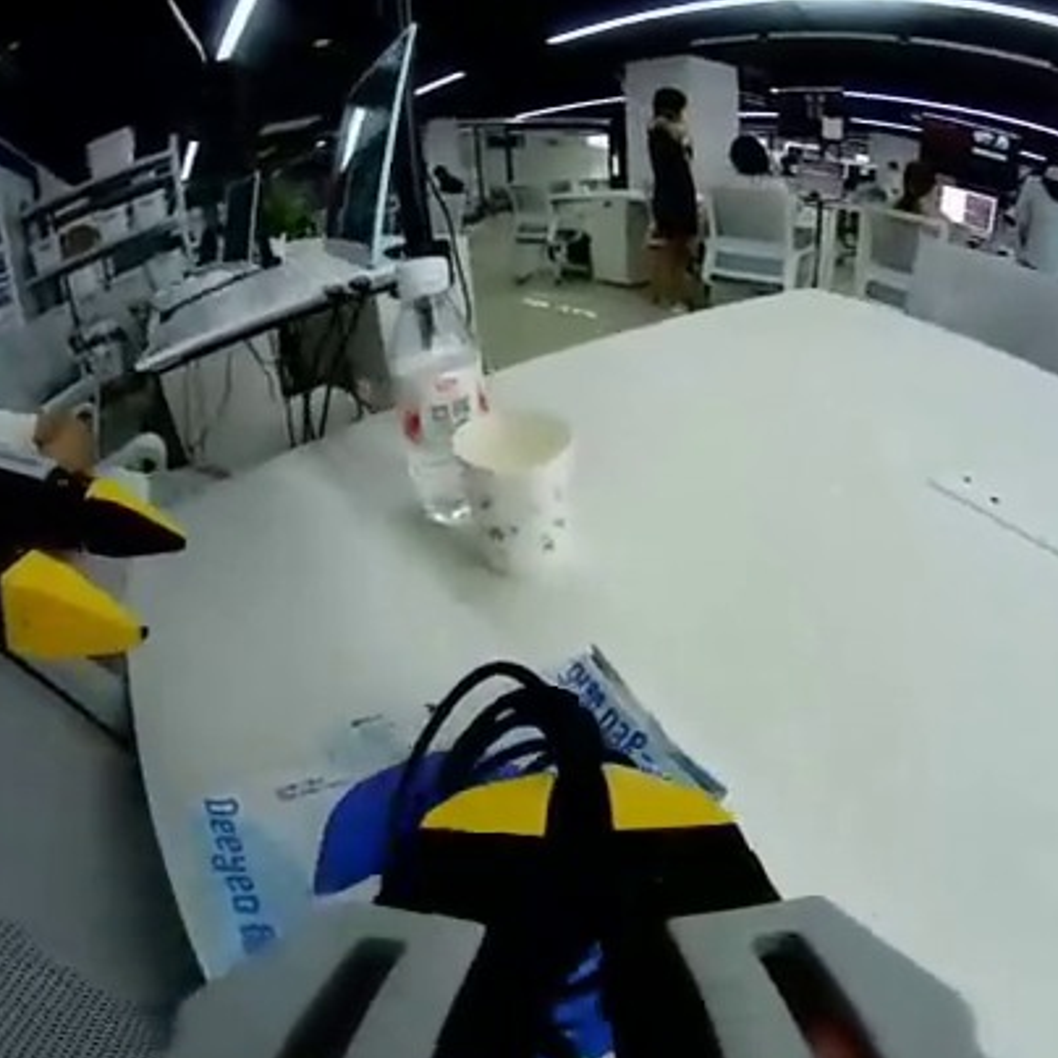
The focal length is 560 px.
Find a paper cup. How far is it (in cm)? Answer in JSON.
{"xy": [511, 498], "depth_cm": 29.3}
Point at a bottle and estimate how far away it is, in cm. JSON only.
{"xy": [436, 349], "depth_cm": 31.1}
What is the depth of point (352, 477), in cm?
44.5
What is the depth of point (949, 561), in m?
0.317
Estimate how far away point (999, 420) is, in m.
0.492
